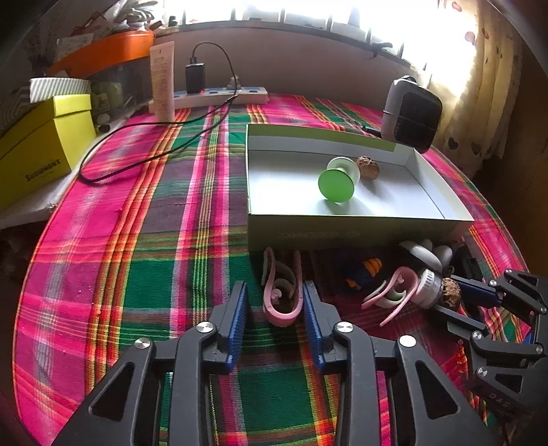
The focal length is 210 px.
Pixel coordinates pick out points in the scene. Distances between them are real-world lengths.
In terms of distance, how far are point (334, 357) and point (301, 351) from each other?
4.7 centimetres

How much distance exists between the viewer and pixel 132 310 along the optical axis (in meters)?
0.11

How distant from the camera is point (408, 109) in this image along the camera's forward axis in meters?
0.26

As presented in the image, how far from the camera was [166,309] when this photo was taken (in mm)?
113

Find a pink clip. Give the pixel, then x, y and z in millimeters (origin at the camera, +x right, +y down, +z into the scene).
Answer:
(281,295), at (4, 36, 121)

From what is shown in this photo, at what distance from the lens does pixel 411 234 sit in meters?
0.15

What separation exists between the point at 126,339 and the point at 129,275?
1.85 inches

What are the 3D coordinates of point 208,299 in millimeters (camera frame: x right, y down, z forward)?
(-41, 41, 122)

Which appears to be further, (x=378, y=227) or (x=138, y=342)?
(x=378, y=227)

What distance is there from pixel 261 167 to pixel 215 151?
6.4 centimetres

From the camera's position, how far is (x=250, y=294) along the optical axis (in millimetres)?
128

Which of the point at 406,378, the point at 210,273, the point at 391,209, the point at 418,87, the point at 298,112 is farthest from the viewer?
the point at 298,112

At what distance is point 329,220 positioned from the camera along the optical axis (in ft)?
0.42

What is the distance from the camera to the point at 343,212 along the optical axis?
0.599 ft

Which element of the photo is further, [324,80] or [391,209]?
[324,80]

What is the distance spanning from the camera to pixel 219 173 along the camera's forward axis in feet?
0.67

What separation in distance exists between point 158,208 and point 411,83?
41.0 cm

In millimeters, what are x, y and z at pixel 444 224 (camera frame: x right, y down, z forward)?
(154, -8, 145)
